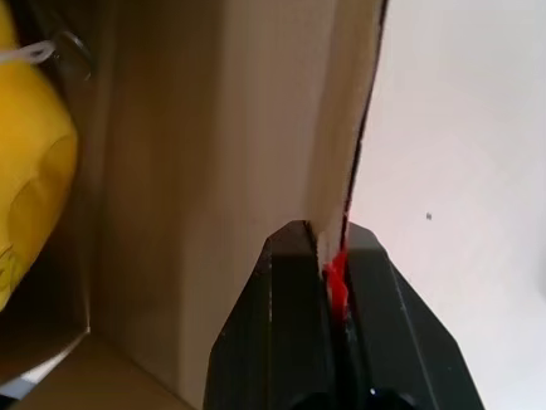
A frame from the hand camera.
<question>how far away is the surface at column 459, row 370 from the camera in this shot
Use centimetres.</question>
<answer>6.2 cm.</answer>
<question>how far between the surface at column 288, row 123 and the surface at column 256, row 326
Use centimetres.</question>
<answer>7.5 cm.</answer>
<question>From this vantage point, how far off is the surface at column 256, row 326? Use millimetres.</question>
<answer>65 mm.</answer>
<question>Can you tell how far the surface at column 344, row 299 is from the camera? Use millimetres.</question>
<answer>70 mm.</answer>
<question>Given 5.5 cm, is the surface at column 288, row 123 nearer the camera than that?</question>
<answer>No.</answer>
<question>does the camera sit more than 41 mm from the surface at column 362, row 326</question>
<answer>Yes.</answer>
